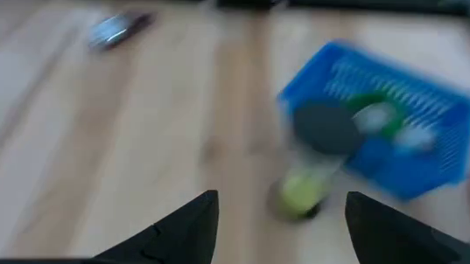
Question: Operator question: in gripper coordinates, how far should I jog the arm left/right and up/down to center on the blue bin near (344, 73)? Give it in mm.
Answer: 84mm right, 30mm up.

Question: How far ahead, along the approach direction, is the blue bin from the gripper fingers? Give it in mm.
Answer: About 222mm.

